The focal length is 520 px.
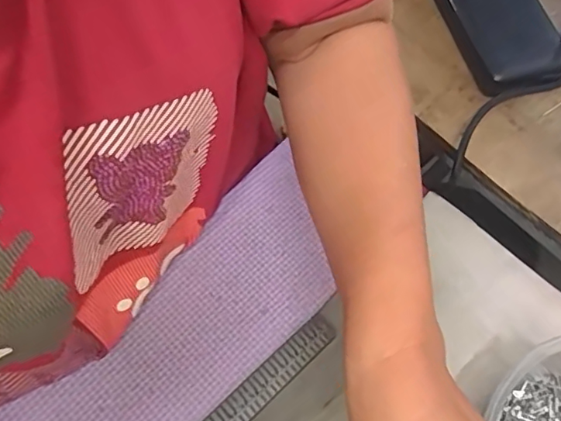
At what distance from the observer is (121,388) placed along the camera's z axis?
13.39 inches

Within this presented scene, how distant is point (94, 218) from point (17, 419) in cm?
15.1

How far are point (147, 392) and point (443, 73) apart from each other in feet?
0.985

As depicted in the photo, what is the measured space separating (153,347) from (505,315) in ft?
0.760

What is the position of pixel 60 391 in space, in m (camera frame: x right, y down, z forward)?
(-0.124, 0.105, 0.341)

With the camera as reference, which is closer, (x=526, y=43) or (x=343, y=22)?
(x=343, y=22)

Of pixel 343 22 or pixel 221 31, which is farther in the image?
pixel 343 22

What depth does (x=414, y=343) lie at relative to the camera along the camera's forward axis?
0.693 ft

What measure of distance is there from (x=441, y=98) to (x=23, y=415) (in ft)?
1.106

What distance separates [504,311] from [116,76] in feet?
0.921

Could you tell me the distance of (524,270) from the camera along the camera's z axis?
36.2 centimetres

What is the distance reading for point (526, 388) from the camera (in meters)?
0.291

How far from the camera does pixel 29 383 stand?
0.325 m

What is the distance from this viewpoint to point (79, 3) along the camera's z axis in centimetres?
19.8

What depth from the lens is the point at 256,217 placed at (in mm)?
379

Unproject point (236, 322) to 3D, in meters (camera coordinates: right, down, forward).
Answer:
(-0.025, 0.072, 0.352)

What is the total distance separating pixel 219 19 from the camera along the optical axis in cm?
23.5

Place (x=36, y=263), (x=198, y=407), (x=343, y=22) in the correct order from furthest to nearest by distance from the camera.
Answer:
(x=198, y=407), (x=343, y=22), (x=36, y=263)

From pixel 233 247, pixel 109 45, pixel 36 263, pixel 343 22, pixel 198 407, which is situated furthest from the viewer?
pixel 233 247

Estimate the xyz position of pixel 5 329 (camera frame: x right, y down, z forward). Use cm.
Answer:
(-11.1, 4.9, 24.7)

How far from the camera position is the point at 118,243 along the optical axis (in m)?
0.296

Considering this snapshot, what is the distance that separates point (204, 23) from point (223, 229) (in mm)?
175

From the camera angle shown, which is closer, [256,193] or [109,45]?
[109,45]
